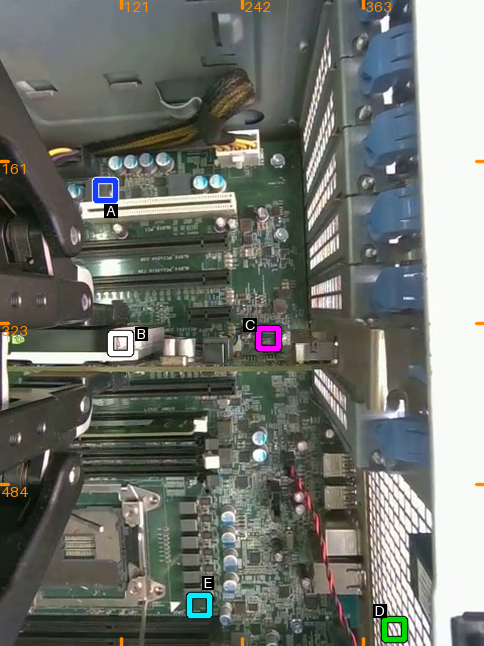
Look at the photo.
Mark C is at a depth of 0.228 m.
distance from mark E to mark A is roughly 0.251 m
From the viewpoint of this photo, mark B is 0.133 m away.
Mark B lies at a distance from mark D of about 0.158 m.
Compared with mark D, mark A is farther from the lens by 0.067 m.
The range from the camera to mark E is 0.236 m.
